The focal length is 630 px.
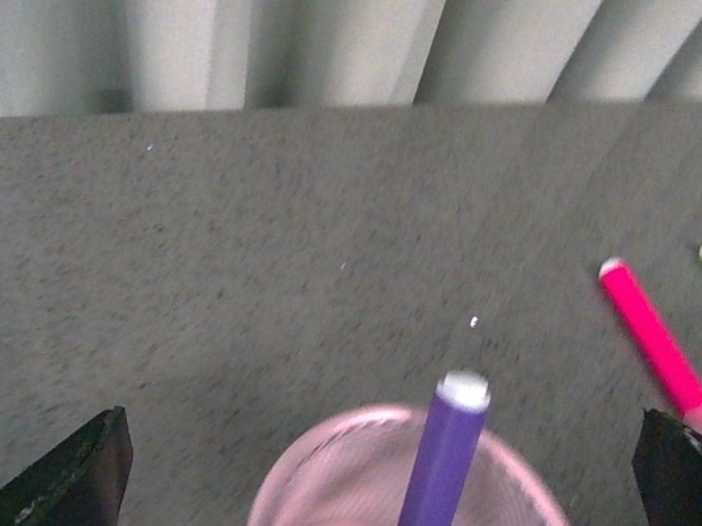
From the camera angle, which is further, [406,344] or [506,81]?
[506,81]

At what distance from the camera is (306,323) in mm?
326

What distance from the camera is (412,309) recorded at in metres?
0.352

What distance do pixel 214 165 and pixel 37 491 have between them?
336mm

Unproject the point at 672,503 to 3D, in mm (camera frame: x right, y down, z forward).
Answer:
(46, 35, 91)

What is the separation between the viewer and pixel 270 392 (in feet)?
0.960

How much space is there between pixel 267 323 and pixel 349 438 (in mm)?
135

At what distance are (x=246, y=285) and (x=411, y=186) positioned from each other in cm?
14.9

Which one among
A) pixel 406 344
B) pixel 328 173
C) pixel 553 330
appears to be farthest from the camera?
pixel 328 173

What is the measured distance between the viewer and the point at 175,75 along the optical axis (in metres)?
0.396

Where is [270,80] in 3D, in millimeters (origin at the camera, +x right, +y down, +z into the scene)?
(-55, -123, 431)

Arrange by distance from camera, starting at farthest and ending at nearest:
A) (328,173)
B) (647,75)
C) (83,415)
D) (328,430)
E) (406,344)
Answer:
(647,75) > (328,173) > (406,344) > (83,415) > (328,430)

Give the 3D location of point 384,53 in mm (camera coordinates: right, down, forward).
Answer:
(21, -136, 422)

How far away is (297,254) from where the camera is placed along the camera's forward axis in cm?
35.9

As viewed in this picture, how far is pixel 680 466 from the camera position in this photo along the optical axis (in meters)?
0.090

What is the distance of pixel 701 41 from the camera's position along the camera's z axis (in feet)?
1.822

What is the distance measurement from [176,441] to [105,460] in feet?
0.615

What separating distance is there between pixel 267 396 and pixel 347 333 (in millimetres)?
60

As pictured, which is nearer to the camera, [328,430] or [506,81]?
[328,430]

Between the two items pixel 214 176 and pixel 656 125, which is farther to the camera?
pixel 656 125

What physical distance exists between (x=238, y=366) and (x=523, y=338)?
0.163 metres

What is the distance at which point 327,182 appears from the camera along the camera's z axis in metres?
0.410

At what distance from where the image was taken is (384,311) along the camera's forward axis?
1.135 feet
